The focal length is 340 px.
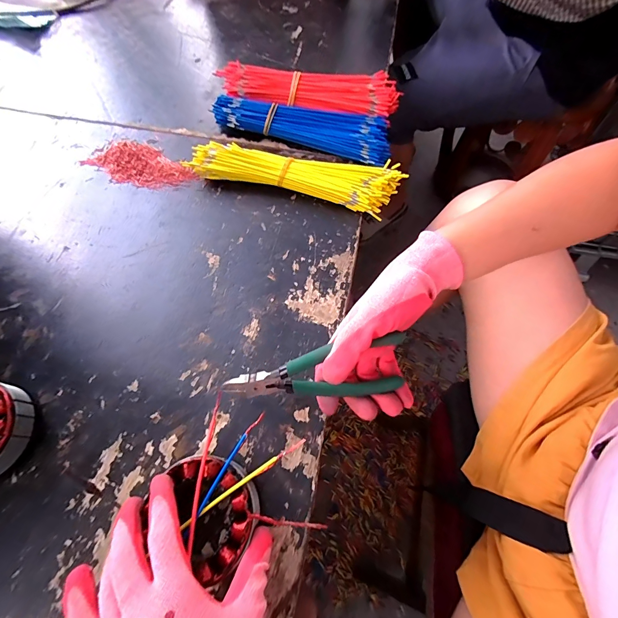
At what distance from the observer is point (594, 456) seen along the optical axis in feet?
1.043

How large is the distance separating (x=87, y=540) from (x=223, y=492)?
134 millimetres

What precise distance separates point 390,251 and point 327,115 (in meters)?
0.674

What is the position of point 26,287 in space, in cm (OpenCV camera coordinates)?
(-32.6, -2.5, 38.8)

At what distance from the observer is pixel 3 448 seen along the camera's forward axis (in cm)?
28.6

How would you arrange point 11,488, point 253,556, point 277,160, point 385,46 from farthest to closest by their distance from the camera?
1. point 385,46
2. point 277,160
3. point 11,488
4. point 253,556

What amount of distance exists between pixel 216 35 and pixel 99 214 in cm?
41.8

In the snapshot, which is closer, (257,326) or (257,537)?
(257,537)

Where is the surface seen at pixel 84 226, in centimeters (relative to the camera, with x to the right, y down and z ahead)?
(-28.1, -10.3, 42.2)

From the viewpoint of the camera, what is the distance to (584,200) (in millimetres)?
263

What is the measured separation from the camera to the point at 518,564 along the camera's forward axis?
0.312m

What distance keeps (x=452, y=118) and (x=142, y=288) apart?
2.250ft

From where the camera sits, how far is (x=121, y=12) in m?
0.628

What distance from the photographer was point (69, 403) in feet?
1.093

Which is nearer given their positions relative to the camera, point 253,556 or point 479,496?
point 253,556

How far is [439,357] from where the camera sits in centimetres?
92.3

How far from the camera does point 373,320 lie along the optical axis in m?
0.241

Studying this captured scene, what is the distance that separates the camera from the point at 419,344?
0.934 m

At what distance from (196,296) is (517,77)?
70.3 cm

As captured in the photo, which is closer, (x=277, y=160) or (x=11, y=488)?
(x=11, y=488)

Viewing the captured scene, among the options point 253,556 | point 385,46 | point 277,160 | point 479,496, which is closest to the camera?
point 253,556

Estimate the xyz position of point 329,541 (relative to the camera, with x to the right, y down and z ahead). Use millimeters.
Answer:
(45, 516, 747)

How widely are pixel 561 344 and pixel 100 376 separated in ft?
1.678
